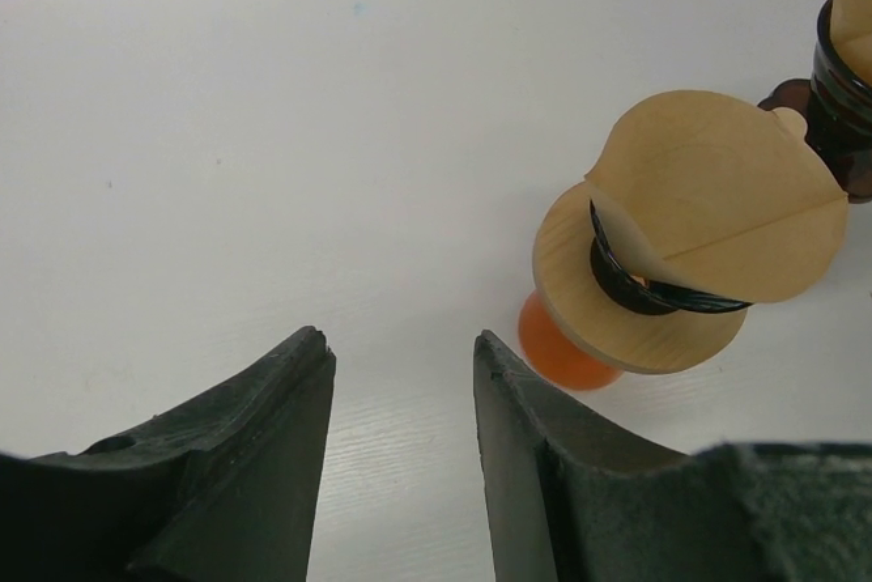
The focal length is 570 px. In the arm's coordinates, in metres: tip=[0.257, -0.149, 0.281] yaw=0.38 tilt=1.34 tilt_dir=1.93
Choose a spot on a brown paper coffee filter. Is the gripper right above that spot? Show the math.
Brown paper coffee filter: pixel (721, 202)
Going straight down, the gripper lands at: (390, 470)
Offset right in the picture ≈ 0.138 m
Offset up in the picture ≈ 0.085 m
Picture right, in the arm's axes = (cos(yaw), sin(yaw)) = (cos(0.38), sin(0.38)) = (0.929, 0.371)
Picture up, in the arm's axes = (-sin(yaw), cos(yaw)) = (-0.371, 0.929)
Move = offset right · picture right + offset up · picture up = 0.138 · (0.929, 0.371) + 0.085 · (-0.371, 0.929) = (0.097, 0.130) m
Goal = tip + move = (0.257, -0.149) + (0.097, 0.130) = (0.354, -0.019) m
Length of the move = √(0.097² + 0.130²) = 0.162 m
Lined up (within 0.02 m)? 0.162 ≥ 0.02, so no
